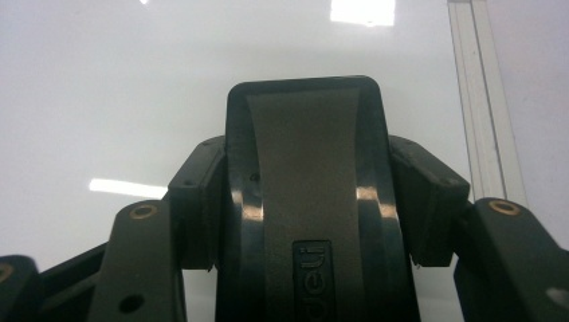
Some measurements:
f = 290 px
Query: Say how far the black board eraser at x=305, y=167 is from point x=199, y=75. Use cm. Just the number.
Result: 8.9
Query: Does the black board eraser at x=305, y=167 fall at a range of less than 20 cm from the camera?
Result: Yes
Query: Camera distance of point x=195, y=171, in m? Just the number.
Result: 0.075
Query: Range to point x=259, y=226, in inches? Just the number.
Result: 3.0
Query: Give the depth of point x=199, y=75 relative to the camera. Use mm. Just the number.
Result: 142
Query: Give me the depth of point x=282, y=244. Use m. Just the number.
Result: 0.072
